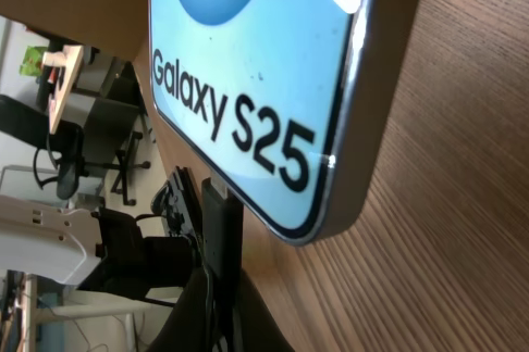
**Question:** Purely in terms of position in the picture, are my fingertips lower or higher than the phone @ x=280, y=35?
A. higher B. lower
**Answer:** B

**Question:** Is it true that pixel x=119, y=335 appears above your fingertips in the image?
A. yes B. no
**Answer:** B

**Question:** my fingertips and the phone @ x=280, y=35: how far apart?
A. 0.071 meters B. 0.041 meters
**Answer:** A

